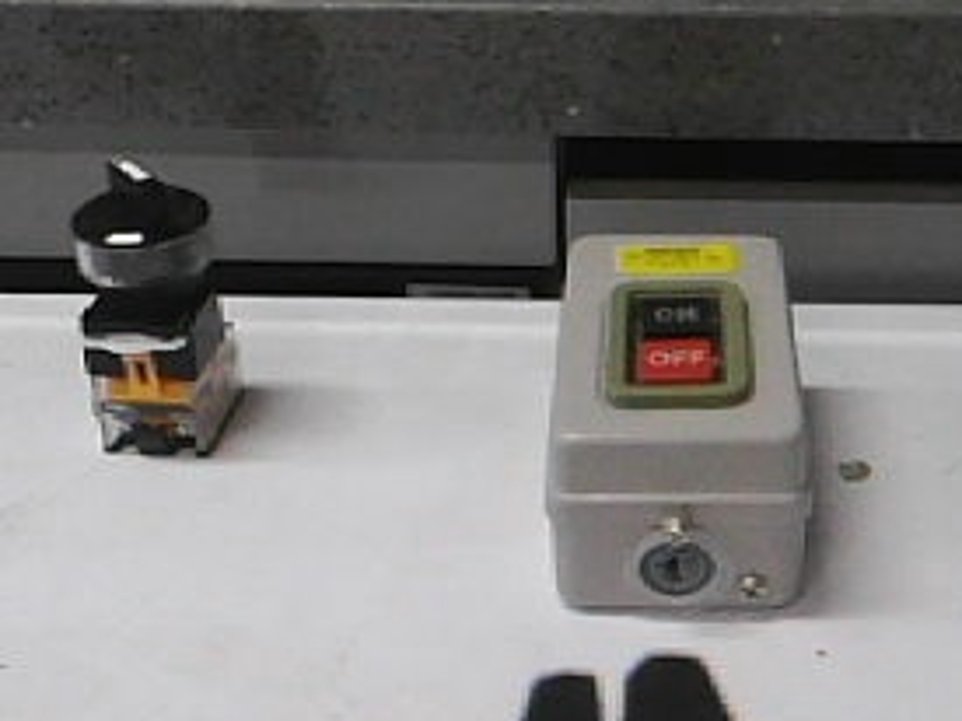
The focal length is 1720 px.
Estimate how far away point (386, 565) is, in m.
0.41
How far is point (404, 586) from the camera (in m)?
0.41
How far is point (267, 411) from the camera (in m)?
0.47
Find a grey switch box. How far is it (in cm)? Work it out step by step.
Location: (680, 435)
Opposite edges: (550, 421), (806, 421)
Size in the image = 806 − 550 = 256 px
Actual size ≈ 5.6 cm
Distance = focal length × actual size / size in the image = 1720 × 5.6 / 256 = 37.6 cm
